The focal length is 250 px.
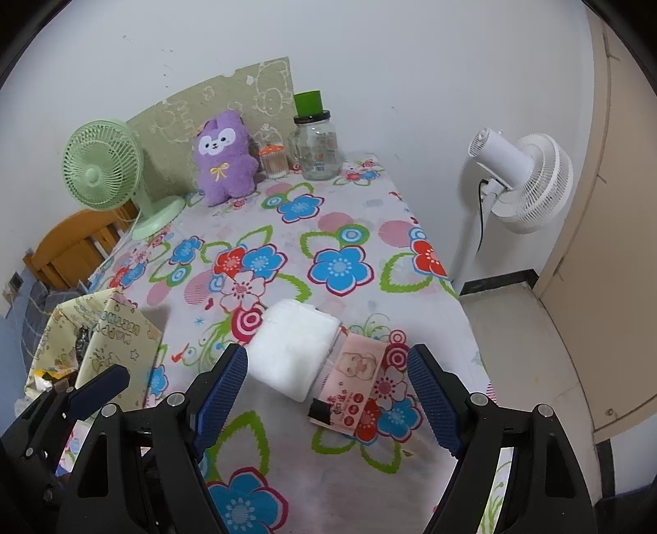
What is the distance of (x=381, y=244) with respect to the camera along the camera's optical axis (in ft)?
1.11

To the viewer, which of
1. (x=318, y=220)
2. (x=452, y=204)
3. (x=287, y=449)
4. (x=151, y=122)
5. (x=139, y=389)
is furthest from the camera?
(x=452, y=204)

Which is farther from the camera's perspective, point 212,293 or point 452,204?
point 452,204

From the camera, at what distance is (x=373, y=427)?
17.8 centimetres

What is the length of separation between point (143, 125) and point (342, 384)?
29.22 inches

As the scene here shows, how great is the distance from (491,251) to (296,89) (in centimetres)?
94.1

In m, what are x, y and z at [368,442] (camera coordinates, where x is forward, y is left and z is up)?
(0.169, -0.034, -0.142)

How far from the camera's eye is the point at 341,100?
20.04 inches

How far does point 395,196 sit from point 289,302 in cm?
28.0

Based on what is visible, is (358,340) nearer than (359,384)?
No

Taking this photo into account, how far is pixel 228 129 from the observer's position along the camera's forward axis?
0.47 m

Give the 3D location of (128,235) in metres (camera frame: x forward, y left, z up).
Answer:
(0.531, 0.548, 0.096)

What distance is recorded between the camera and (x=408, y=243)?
0.33 meters

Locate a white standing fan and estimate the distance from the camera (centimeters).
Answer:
(521, 176), 44.5 centimeters

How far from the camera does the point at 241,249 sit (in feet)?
1.24

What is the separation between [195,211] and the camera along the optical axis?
1.715ft

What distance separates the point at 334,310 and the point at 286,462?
163 mm

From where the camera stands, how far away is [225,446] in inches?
6.86
